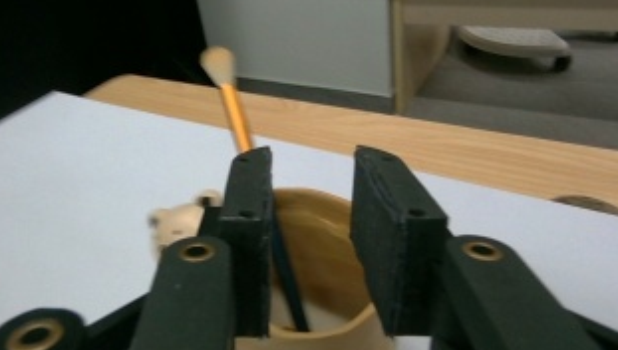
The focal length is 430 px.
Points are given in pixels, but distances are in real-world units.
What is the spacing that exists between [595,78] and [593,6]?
57.7 cm

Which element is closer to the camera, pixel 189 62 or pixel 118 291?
pixel 118 291

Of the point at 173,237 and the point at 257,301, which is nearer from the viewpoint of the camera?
the point at 257,301

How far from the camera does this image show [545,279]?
22.6cm

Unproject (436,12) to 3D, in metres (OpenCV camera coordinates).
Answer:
(0.380, -0.488, 1.307)

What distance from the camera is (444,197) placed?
11.03 inches

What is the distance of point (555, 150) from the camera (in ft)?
1.101

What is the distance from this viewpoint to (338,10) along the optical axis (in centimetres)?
140.8

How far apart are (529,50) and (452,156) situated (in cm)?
150.6

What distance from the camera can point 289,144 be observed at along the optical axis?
1.155ft

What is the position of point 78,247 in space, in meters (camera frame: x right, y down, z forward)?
(-0.155, 0.049, 0.281)

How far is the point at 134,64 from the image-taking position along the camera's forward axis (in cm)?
150.8

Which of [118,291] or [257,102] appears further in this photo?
[257,102]

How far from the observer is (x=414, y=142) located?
0.366 metres

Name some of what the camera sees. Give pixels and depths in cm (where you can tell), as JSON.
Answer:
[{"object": "cup", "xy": [322, 317], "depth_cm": 21.1}, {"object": "pencil", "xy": [231, 112]}]

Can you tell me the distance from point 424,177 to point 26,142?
0.380m

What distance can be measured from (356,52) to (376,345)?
141.8 cm

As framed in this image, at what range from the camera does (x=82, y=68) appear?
134.6 cm
